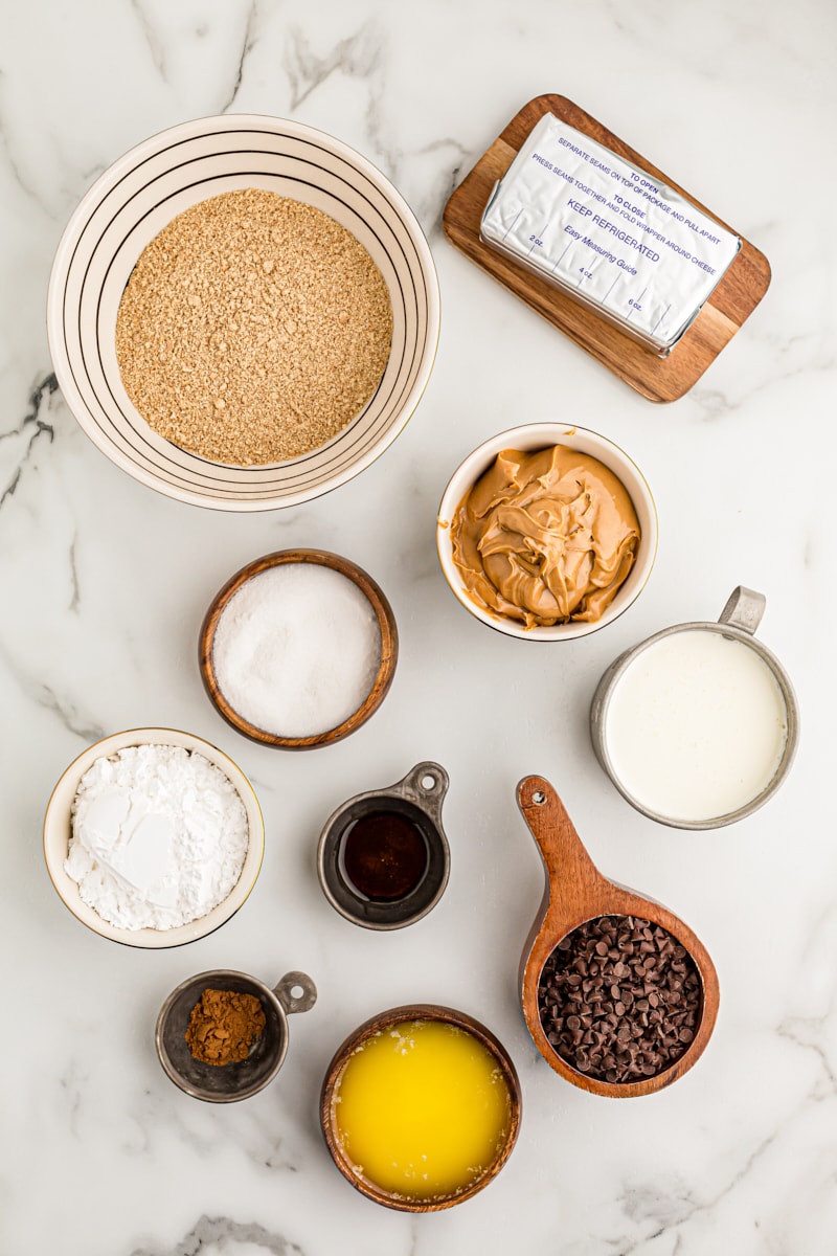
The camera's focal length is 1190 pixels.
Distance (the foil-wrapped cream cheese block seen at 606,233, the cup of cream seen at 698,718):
25.9 centimeters.
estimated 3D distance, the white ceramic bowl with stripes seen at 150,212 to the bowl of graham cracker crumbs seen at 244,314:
6.7 centimeters.
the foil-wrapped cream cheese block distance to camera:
62.9 centimeters.
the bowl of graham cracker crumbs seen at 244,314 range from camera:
61.0 centimeters.
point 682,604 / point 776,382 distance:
13.5 centimeters.
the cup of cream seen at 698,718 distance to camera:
62.5 centimeters.
